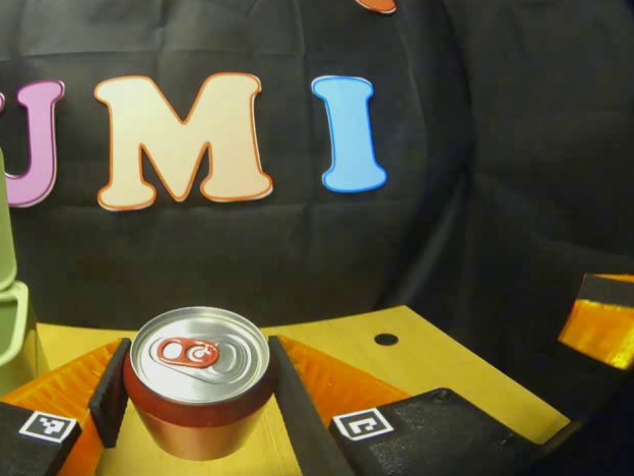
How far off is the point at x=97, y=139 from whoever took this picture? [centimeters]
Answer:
47.2
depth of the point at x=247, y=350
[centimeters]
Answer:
12.1
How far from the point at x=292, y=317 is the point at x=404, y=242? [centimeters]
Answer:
32.8
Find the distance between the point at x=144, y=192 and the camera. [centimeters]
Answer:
53.7
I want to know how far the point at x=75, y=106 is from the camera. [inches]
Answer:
17.1
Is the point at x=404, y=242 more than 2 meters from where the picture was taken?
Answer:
no
